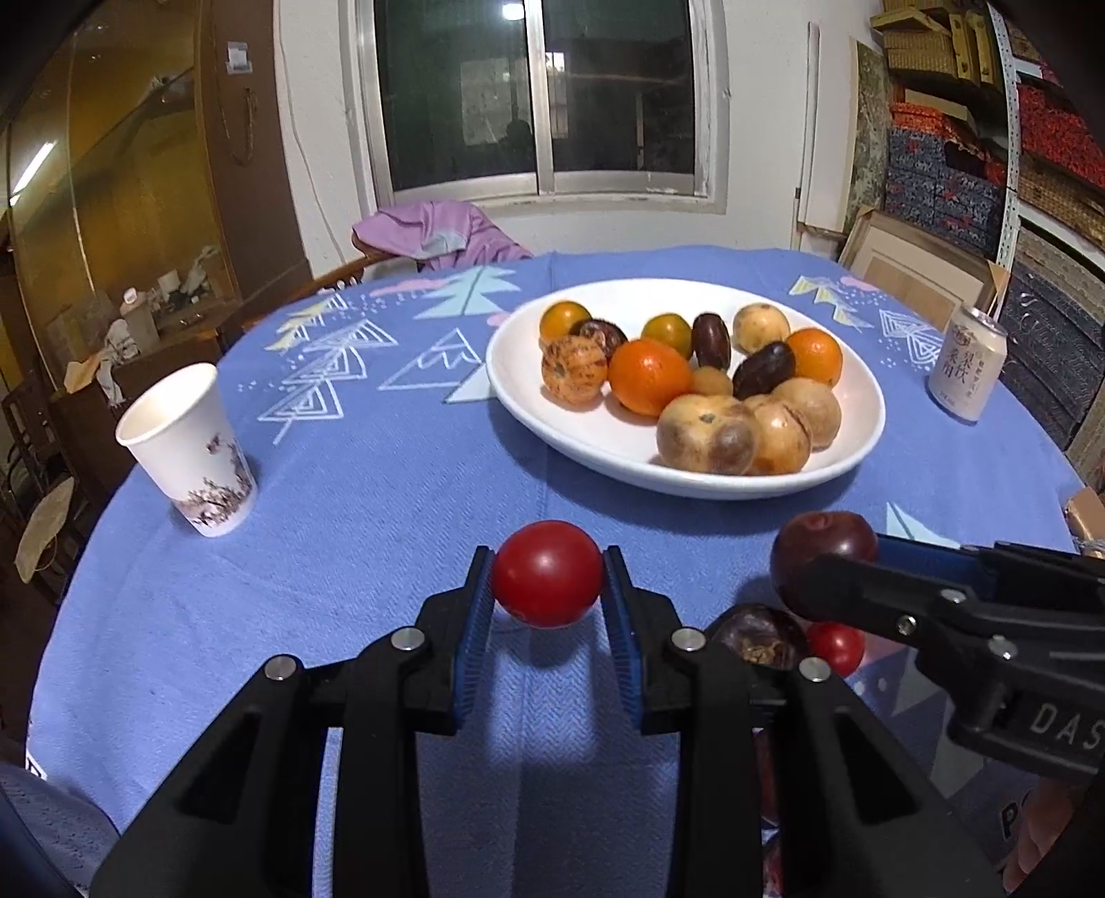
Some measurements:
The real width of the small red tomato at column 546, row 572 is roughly 2.9 centimetres.
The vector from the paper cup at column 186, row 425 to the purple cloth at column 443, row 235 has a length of 91.6 centimetres.
